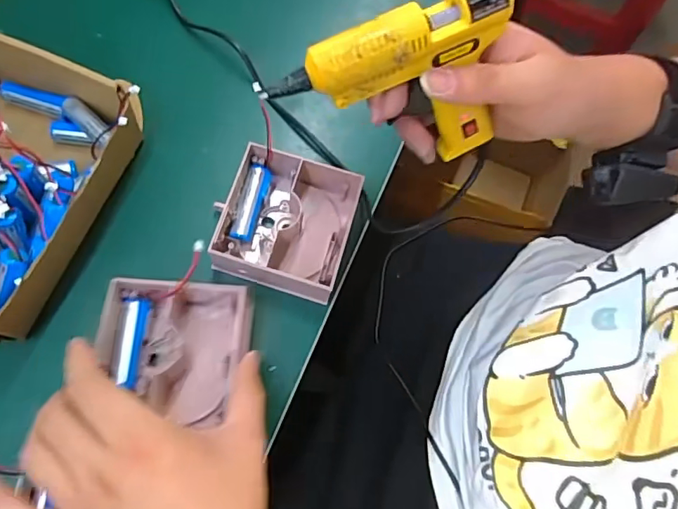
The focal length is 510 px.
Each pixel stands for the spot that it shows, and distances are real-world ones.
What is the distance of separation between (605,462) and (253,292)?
0.871ft

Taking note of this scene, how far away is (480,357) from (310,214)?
18.6 centimetres

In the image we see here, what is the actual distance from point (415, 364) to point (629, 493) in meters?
0.263

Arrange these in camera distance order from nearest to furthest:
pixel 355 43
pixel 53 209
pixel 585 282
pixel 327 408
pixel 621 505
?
pixel 355 43, pixel 621 505, pixel 53 209, pixel 585 282, pixel 327 408

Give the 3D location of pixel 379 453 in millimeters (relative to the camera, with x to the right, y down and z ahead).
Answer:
(36, 195, 528)

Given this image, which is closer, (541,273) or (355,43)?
(355,43)

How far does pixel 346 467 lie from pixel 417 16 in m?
0.422

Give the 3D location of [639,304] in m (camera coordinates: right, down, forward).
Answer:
(0.203, 0.032, 0.380)

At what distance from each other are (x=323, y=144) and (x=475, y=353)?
22.7 cm

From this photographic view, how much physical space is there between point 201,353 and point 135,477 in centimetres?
13.7

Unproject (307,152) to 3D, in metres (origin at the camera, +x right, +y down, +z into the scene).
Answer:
(-0.032, -0.096, 0.471)

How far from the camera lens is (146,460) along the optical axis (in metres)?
0.274

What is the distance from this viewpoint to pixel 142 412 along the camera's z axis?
29.0 centimetres

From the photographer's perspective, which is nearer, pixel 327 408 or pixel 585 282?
pixel 585 282

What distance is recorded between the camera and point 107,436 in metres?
0.278

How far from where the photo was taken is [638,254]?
391 mm

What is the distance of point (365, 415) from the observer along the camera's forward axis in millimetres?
549

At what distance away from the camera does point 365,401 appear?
55.5 cm

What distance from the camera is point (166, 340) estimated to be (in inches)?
15.27

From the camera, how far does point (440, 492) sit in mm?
448

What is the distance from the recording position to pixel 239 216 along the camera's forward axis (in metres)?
0.413

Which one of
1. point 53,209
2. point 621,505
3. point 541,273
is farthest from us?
point 541,273

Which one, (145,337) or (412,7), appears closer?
(412,7)
